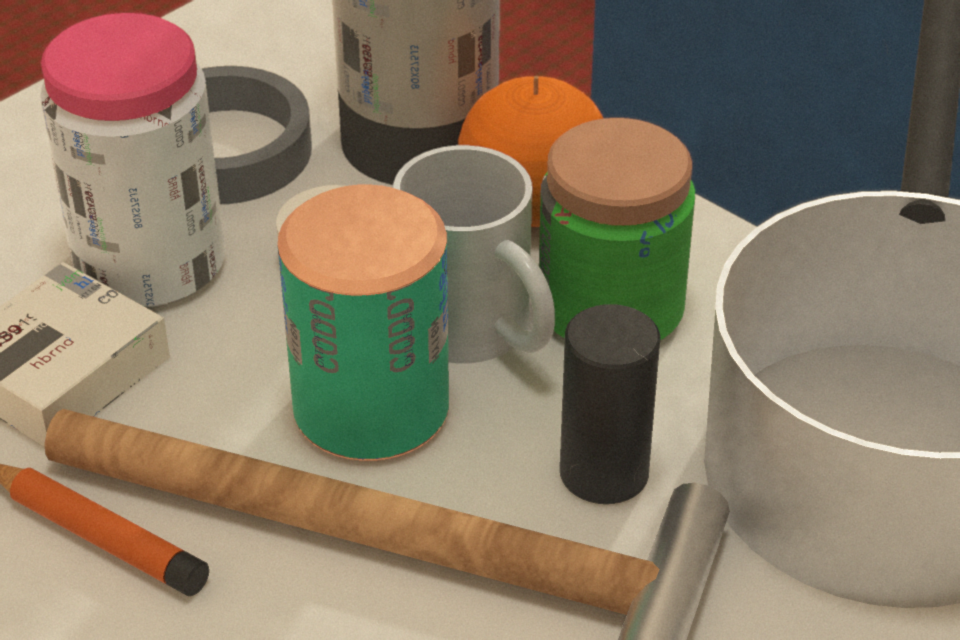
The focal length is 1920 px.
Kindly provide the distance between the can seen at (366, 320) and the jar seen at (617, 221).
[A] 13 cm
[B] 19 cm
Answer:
A
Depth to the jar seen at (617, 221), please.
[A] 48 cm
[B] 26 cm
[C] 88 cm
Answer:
C
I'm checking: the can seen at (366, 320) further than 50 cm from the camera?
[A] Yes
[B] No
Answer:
A
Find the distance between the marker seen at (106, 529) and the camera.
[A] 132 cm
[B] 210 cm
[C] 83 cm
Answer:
C
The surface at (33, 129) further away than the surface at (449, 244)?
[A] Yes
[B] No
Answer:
A
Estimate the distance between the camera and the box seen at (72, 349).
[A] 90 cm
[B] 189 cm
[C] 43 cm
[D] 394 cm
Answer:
A
